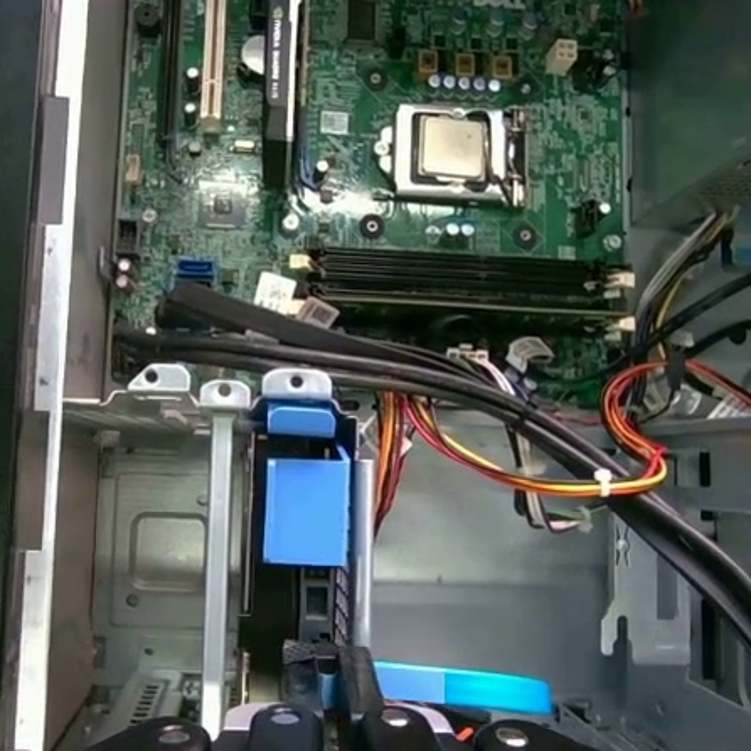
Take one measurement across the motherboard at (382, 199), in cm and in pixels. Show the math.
True size ≈ 24.5 cm
Opposite edges: (120, 199), (623, 199)
Size in the image = 623 - 120 = 503 px
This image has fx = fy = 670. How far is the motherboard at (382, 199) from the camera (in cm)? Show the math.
Depth = focal length * true size / size in the image = 670 * 24.5 / 503 = 32.6 cm
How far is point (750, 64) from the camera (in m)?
0.255
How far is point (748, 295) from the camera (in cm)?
33.4
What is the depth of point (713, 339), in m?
0.330
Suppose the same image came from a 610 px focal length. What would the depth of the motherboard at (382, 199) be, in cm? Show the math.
Depth = focal length * true size / size in the image = 610 * 24.5 / 503 = 29.7 cm
